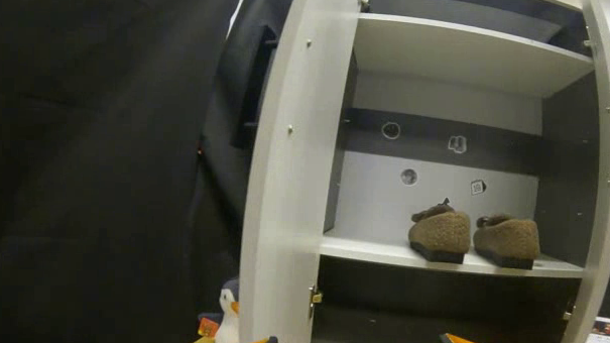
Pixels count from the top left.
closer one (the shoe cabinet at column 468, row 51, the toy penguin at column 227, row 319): the shoe cabinet
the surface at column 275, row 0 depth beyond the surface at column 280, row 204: 0.888 m
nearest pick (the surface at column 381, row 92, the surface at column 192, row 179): the surface at column 381, row 92
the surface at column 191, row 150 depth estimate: 1.086 m
